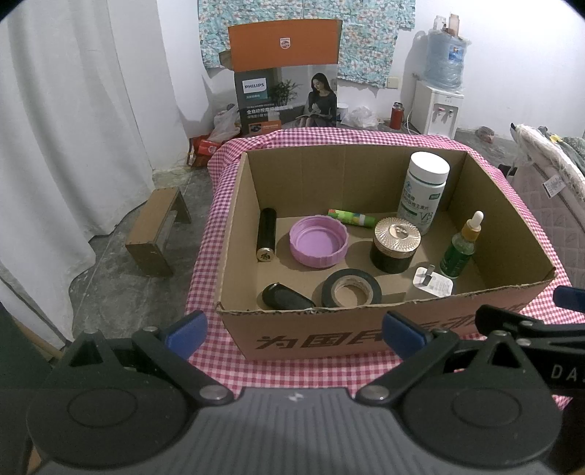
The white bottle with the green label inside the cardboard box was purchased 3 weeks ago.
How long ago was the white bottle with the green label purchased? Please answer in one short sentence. The bottle was purchased 3 weeks ago.
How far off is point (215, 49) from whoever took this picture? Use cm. 126.8
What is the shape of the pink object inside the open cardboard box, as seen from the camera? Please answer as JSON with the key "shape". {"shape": "round"}
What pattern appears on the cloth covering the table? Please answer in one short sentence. The cloth has a red and white checked pattern.
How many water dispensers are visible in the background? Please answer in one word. One
